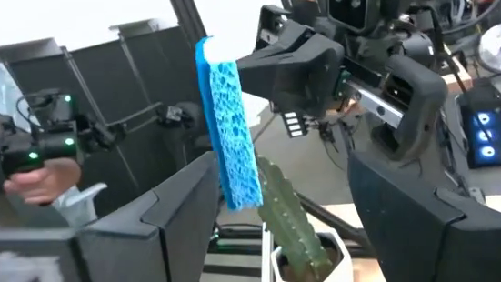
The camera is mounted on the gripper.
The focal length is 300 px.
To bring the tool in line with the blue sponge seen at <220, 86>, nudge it left.
